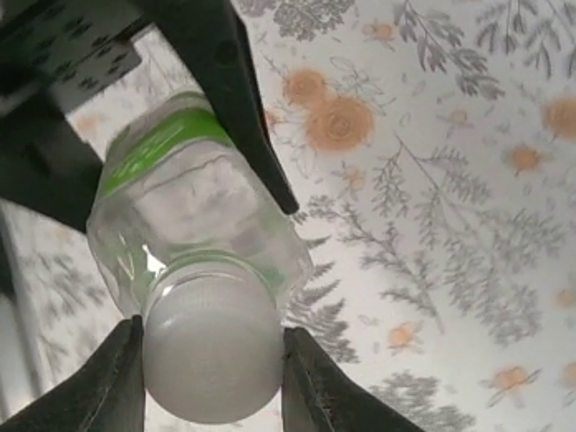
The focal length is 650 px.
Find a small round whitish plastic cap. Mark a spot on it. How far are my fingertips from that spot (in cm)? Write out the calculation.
Where the fingertips would meet: at (219, 337), depth: about 14.9 cm
Small round whitish plastic cap: at (214, 326), depth: about 13.8 cm
Ahead = object depth - fingertip depth = 13.8 - 14.9 = -1.1 cm
Right of the fingertips: about -0.1 cm
Down from the fingertips: about -0.4 cm
Straight-line distance = sqrt(ahead^2 + right^2 + down^2) = sqrt((-1.1)^2 + (-0.1)^2 + (-0.4)^2) = 1.2 cm
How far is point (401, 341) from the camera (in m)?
0.382
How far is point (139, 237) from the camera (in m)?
0.179
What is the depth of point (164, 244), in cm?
17.4
